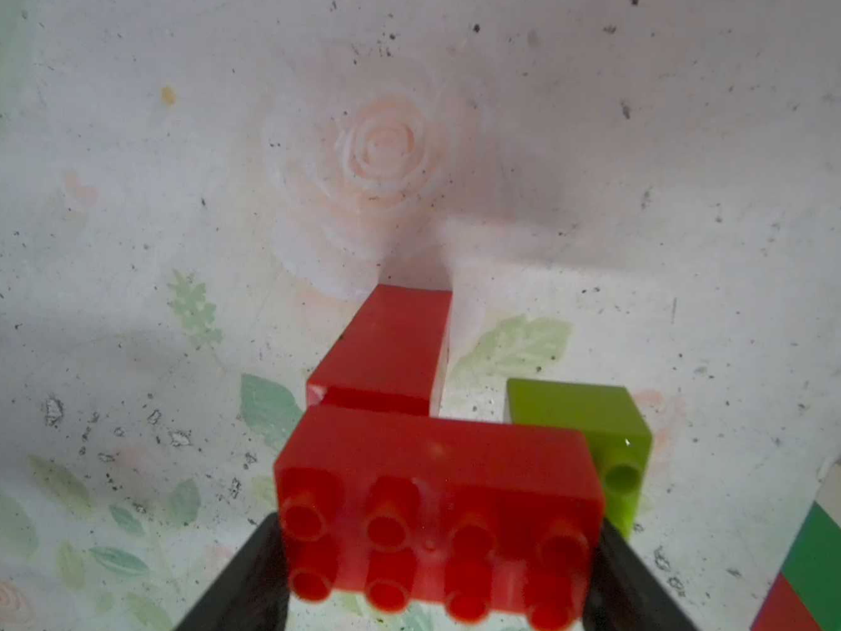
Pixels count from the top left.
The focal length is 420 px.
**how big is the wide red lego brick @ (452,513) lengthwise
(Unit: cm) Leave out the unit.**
6.1

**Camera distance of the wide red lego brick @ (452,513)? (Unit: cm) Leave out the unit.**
8.1

